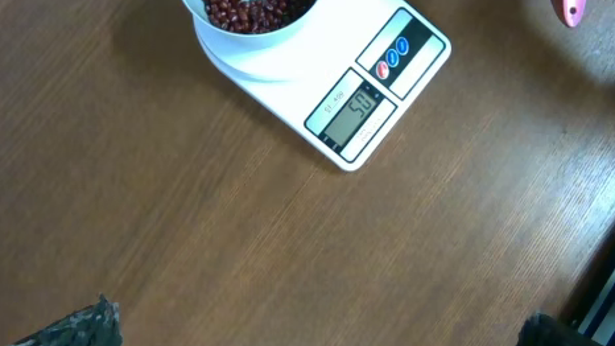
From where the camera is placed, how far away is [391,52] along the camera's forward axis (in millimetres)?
383

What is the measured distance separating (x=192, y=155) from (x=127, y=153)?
6.0 cm

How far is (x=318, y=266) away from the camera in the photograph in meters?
0.378

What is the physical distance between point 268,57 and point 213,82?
0.070 metres

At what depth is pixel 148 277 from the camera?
0.384 m

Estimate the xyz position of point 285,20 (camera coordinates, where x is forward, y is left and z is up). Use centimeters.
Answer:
(36.0, 1.8, 12.7)

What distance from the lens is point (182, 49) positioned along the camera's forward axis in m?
0.414

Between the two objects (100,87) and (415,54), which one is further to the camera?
(100,87)

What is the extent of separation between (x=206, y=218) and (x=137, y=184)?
0.071m

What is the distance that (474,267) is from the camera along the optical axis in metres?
0.371

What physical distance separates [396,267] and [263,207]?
130 mm

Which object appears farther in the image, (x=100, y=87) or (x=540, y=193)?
(x=100, y=87)

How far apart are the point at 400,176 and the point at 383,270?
3.35 inches

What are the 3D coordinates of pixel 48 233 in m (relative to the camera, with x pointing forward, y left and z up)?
(0.394, 0.234, -0.054)

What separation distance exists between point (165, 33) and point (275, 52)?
12.4cm

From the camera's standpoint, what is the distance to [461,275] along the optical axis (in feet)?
1.217

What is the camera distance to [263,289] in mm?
378

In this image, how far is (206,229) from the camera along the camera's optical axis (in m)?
0.387

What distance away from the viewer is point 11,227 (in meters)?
0.397

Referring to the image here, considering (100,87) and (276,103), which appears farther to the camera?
(100,87)

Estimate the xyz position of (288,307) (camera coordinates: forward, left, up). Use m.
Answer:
(0.374, 0.016, -0.117)
